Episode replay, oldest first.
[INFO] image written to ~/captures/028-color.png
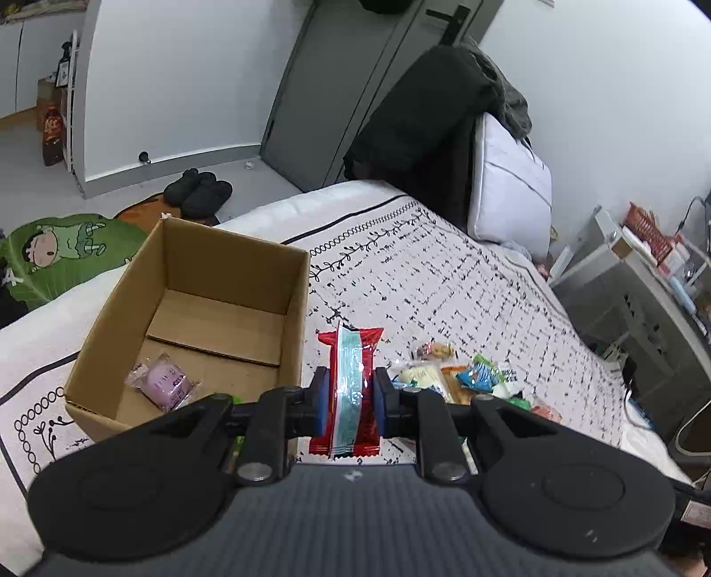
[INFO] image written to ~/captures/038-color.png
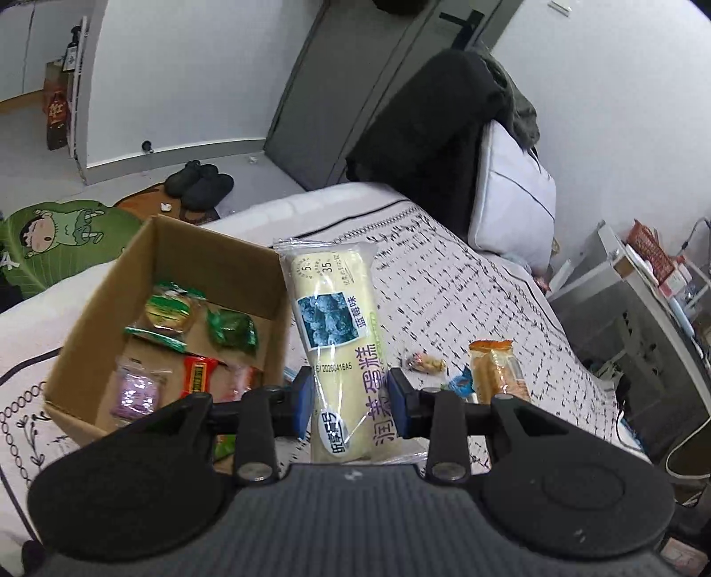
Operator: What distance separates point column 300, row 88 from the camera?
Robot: Around 50.3 in.
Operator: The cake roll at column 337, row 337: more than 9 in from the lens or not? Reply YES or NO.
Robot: NO.
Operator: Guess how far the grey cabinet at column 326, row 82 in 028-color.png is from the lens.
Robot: Around 46.6 in.
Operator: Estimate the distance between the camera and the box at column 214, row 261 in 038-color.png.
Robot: Around 11.4 in.
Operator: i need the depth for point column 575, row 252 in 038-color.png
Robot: Around 33.8 in.
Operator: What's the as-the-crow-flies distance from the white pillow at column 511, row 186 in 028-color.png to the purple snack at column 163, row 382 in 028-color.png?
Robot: Around 28.3 in.
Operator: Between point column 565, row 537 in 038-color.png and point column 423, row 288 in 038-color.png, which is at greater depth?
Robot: Point column 423, row 288 in 038-color.png.
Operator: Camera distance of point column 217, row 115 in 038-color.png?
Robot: Around 45.8 in.
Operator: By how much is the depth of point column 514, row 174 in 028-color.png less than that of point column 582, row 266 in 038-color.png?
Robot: 8.1 in.
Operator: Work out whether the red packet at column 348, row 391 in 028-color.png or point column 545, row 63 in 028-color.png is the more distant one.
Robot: Point column 545, row 63 in 028-color.png.
